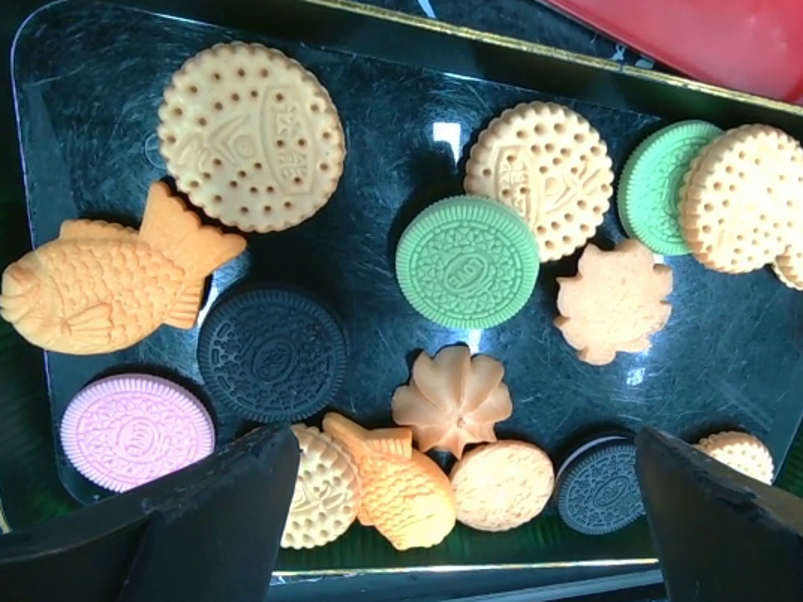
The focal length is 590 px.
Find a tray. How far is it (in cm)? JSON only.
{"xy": [736, 361], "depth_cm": 24.0}
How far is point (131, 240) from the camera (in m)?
0.158
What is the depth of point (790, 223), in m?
0.196
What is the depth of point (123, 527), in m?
0.076
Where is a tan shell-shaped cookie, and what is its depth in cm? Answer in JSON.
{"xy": [453, 400], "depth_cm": 20.3}
